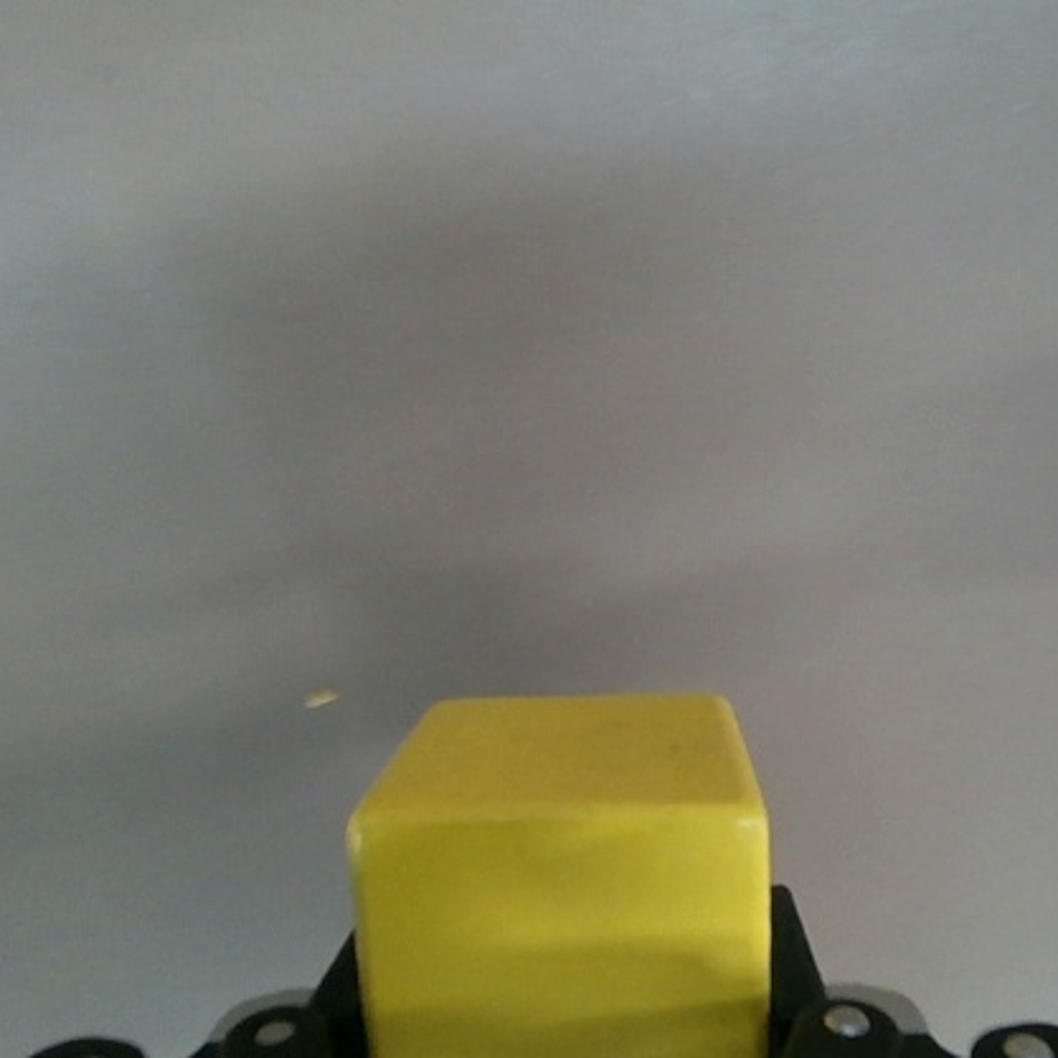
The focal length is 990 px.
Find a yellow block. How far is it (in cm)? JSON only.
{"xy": [559, 861], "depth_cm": 11.4}
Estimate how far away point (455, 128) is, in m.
0.21
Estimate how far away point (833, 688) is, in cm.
27.5
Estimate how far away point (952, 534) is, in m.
0.26
